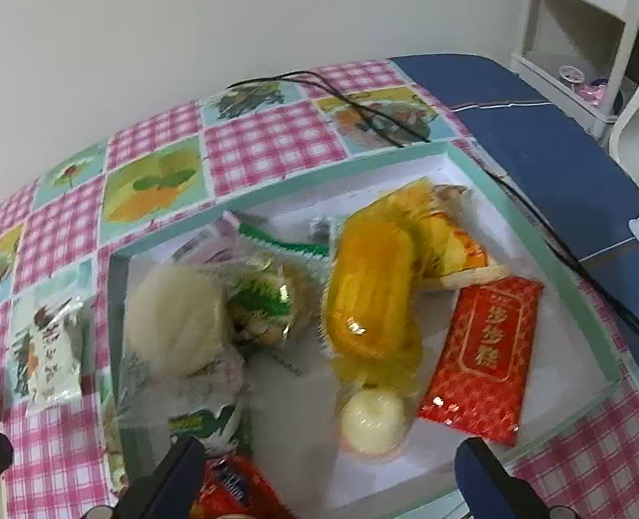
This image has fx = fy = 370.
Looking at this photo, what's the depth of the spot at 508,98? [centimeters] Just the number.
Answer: 39.6
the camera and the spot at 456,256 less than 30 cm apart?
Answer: Yes.
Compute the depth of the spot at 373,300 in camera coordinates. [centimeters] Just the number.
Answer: 16.7
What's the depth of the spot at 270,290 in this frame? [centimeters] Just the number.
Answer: 20.2
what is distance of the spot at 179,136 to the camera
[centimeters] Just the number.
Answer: 38.0
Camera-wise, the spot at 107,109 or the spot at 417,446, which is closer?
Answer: spot at 417,446
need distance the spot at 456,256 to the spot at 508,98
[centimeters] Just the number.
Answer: 32.9
